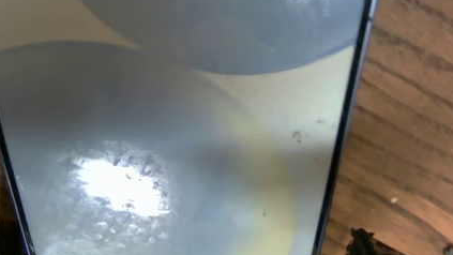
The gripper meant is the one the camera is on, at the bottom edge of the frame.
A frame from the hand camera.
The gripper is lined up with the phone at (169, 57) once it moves 0.002 m left and 0.054 m up.
